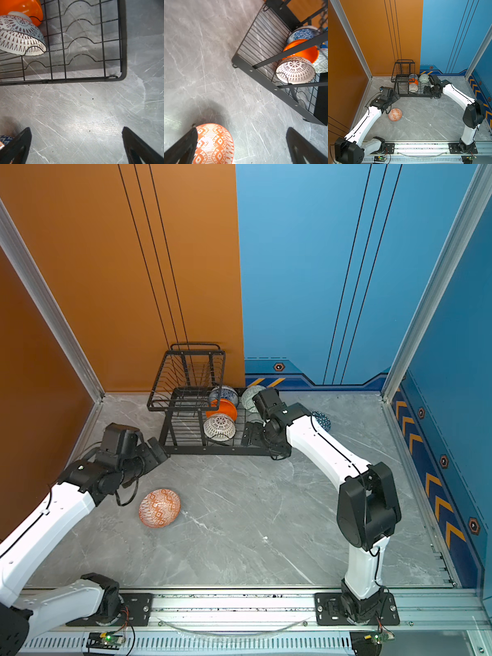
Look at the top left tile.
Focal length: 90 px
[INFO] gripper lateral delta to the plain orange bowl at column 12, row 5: left: 143 millimeters
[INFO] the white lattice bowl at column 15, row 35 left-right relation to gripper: left
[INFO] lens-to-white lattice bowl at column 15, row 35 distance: 229 millimeters
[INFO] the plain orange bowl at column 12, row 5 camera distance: 210 millimeters
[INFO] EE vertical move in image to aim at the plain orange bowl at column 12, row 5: up
